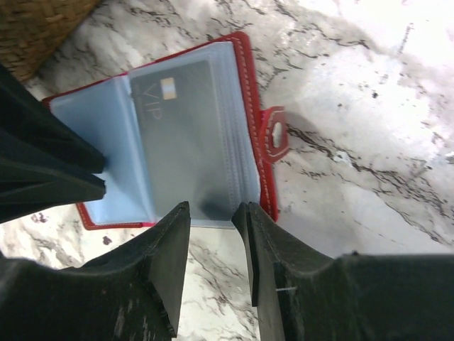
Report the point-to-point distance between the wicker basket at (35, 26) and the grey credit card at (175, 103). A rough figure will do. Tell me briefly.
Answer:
About 9 centimetres apart.
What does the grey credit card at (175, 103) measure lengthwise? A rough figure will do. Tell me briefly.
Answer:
Around 9 centimetres, longest side.
